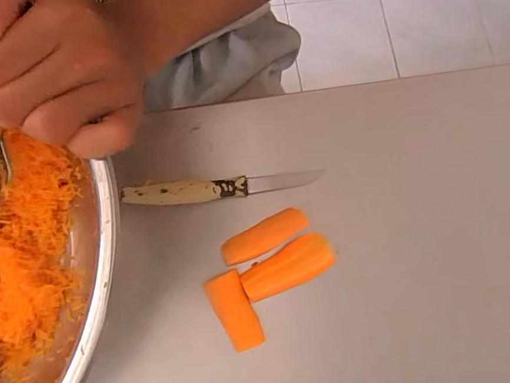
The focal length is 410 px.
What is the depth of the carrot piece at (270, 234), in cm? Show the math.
Edge pixels: (223, 259), (305, 215)
Actual size across the line of sight ≈ 7.1 cm
Apparent size = √((305 − 223)² + (259 − 215)²) = 93 px
Depth = focal length × actual size ÷ apparent size = 410 × 7.1 ÷ 93 = 31.3 cm
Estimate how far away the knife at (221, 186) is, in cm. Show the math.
Edge pixels: (119, 197), (314, 181)
Actual size across the line of sight ≈ 15.2 cm
Apparent size = √((314 − 119)² + (197 − 181)²) = 196 px
Depth = focal length × actual size ÷ apparent size = 410 × 15.2 ÷ 196 = 31.8 cm
